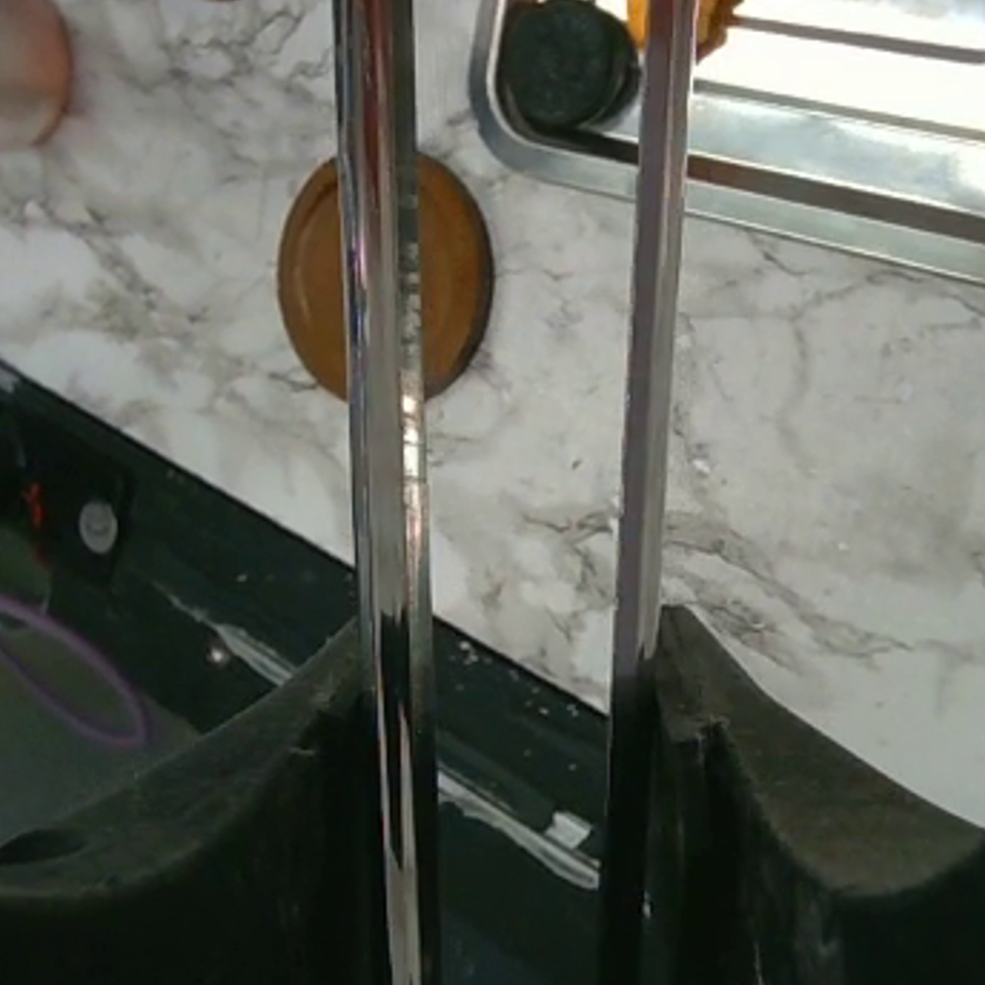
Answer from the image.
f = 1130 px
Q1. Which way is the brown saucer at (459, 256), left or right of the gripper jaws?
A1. left

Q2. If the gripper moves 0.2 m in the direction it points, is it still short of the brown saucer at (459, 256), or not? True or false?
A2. true

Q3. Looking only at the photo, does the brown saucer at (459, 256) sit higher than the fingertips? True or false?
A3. true

